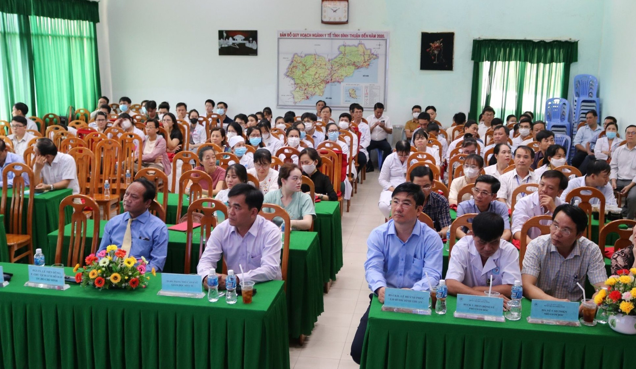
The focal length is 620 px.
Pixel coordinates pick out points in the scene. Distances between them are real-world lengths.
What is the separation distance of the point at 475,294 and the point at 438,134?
6493 millimetres

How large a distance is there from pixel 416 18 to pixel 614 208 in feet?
22.3

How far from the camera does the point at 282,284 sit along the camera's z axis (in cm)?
296

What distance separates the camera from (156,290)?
283 cm

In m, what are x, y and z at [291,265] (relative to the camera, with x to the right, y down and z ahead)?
(-0.15, 0.47, 3.55)

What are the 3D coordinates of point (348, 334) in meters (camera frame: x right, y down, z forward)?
(0.19, 0.95, 3.88)

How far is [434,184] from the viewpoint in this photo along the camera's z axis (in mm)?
4524

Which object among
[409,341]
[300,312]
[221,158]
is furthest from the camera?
[221,158]

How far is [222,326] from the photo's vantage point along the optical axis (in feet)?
8.62

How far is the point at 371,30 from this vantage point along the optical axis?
11008 mm

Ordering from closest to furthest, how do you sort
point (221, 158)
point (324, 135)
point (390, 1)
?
point (221, 158), point (324, 135), point (390, 1)

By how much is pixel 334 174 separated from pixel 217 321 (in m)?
3.91

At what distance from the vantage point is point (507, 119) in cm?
1042

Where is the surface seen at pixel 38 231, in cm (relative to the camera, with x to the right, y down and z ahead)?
(-214, 36, 478)

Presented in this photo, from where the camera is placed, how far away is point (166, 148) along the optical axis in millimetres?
7901

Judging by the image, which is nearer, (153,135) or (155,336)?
(155,336)

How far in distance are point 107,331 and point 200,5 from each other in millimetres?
9721

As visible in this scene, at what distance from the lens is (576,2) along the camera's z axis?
10266 mm

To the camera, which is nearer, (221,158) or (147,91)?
(221,158)

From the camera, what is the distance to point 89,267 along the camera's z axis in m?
2.82

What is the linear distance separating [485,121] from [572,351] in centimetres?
776

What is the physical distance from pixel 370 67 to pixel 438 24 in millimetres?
1387

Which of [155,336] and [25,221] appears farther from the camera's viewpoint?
[25,221]
